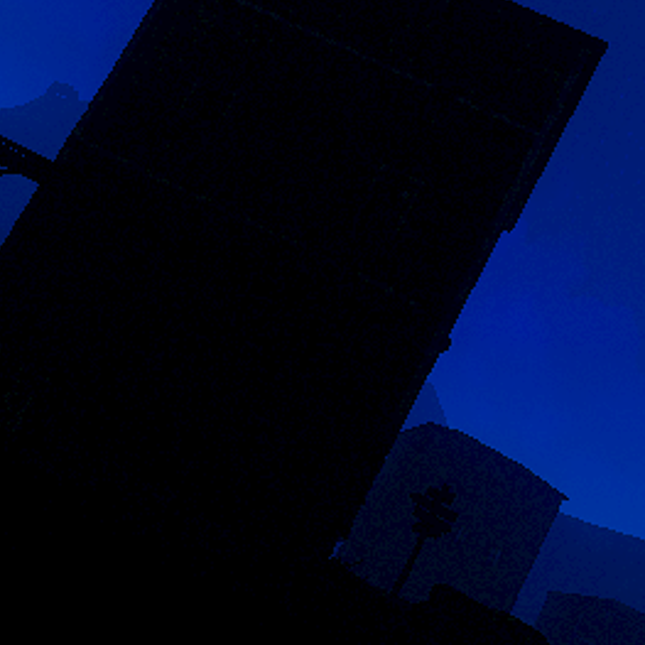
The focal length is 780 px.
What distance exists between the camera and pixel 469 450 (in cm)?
4104

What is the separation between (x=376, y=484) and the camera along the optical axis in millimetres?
46921

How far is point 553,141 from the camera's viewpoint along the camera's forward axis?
18581mm

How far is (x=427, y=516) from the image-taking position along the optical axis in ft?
66.7

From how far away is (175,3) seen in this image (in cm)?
1631

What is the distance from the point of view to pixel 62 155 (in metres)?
15.4
